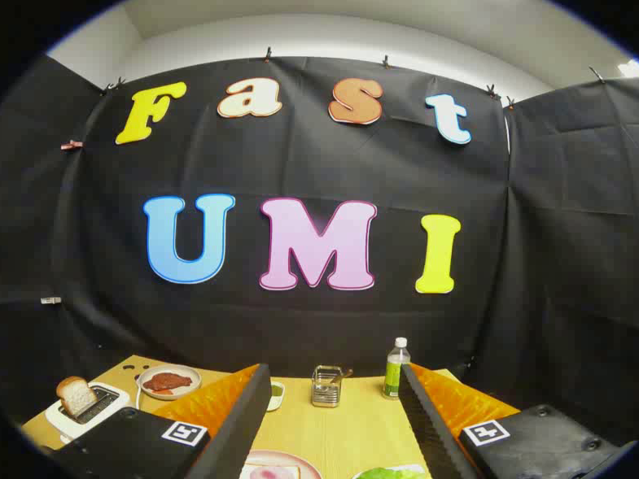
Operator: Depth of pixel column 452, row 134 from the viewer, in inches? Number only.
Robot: 37.7
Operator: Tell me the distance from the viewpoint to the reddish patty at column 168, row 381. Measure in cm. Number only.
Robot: 60.2
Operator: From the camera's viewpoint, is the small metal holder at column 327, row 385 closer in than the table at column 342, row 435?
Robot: No
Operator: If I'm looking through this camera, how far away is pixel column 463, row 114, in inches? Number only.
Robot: 38.2
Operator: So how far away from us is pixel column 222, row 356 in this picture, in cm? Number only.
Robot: 81.1
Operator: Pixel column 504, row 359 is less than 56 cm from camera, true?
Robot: No
